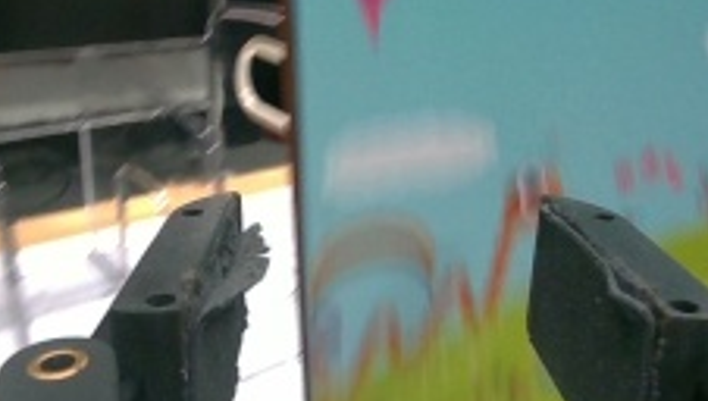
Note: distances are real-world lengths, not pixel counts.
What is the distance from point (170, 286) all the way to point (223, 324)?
0.039ft

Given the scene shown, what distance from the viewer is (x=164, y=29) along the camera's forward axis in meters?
1.96

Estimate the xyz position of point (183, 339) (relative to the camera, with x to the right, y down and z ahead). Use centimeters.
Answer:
(-1.8, 1.5, 7.1)

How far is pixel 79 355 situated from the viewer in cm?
6.8

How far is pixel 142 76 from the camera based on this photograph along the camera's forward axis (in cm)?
36.2

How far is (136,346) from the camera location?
0.07m

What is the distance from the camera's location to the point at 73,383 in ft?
0.21

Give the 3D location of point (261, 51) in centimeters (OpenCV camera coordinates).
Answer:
(-5.0, -7.9, 36.1)

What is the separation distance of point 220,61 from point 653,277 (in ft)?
1.10

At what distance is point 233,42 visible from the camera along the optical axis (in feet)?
1.23

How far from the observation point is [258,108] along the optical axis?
37.5 cm

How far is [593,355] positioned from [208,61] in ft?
1.10

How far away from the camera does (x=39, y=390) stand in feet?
0.20

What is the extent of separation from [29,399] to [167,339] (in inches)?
0.58

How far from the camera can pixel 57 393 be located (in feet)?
0.20

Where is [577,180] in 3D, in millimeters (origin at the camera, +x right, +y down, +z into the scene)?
(51, -5, 157)
